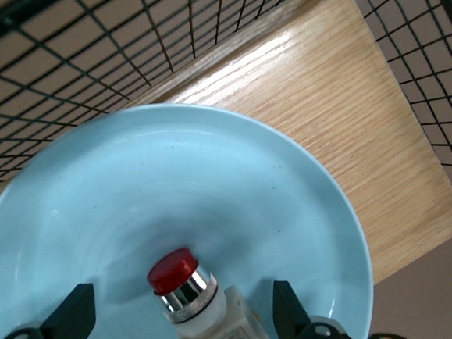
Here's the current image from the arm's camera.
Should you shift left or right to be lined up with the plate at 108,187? left
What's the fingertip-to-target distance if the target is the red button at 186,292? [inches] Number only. 1.4
